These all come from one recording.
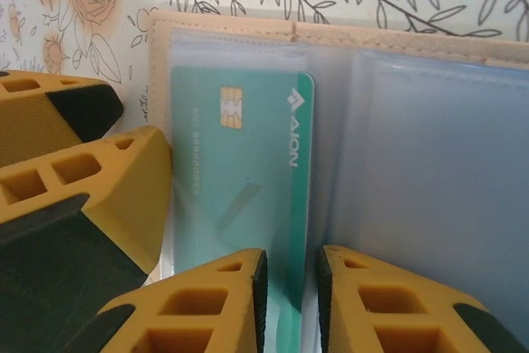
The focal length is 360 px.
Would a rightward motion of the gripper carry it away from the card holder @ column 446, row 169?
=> No
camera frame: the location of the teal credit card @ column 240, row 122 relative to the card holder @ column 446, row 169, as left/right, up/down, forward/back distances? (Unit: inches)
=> 1.8in to the left, then 0.4in up, then 1.0in forward
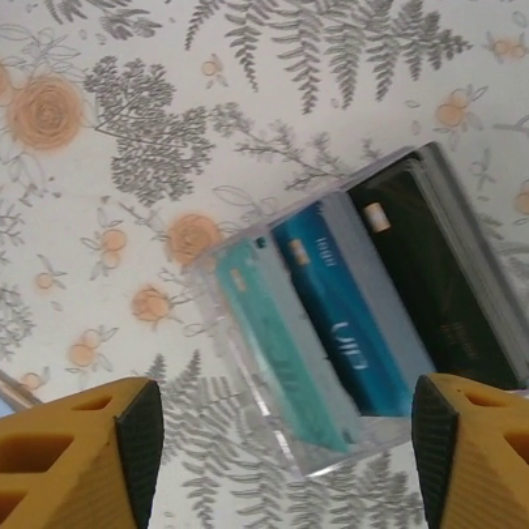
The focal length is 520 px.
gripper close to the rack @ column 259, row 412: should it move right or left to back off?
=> Right
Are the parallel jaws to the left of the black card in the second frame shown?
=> Yes
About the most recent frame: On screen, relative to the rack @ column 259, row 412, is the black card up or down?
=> Up
